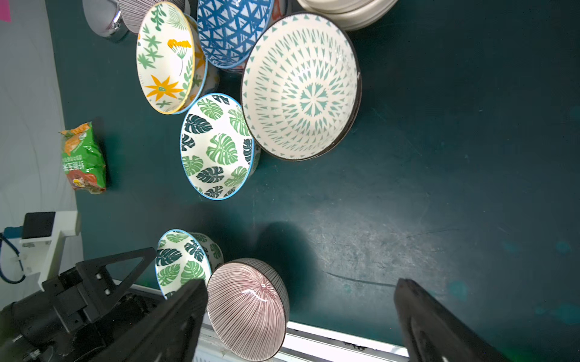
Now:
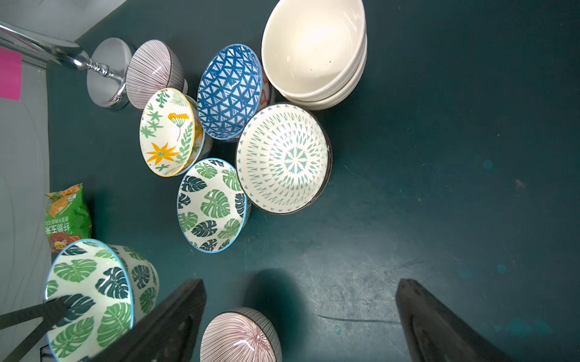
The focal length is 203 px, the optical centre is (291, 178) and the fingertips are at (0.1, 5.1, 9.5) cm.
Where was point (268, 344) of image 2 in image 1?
[275, 294]
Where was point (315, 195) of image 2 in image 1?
[334, 141]
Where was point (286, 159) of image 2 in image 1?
[302, 98]
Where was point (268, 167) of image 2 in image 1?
[280, 107]
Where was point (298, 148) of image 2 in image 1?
[317, 84]
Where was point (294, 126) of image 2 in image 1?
[315, 52]
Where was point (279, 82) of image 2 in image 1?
out of view
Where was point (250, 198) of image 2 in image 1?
[257, 141]
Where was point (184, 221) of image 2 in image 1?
[188, 165]
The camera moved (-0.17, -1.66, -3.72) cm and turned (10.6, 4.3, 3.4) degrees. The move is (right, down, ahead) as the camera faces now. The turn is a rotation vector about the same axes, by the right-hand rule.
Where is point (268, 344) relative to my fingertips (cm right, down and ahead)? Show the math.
In image 1: (275, 294)
Lens distortion: small, but non-square pixels can throw off triangulation
Depth ≈ 23.9 cm
Right of the camera ≈ -2.8 cm
Down from the camera ≈ 18.3 cm
From the fingertips = (right, down, depth) − fingertips = (-2.8, 18.3, 23.9) − (0.1, 5.1, 9.5) = (-2.9, 13.2, 14.4) cm
Between the fingers? no
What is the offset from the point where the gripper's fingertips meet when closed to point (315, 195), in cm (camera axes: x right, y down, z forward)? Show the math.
In image 1: (334, 141)
Lens distortion: small, but non-square pixels can throw off triangulation
Depth ≈ 22.4 cm
Right of the camera = (x − centre x) × depth / focal length = (315 − 291) × 22.4 / 203 = 2.6 cm
Down from the camera = (y − centre y) × depth / focal length = (195 − 178) × 22.4 / 203 = 1.9 cm
From the fingertips = (right, down, depth) − fingertips = (2.6, 1.9, 22.4) − (0.1, 5.1, 9.5) = (2.5, -3.2, 12.9) cm
Between the fingers? no
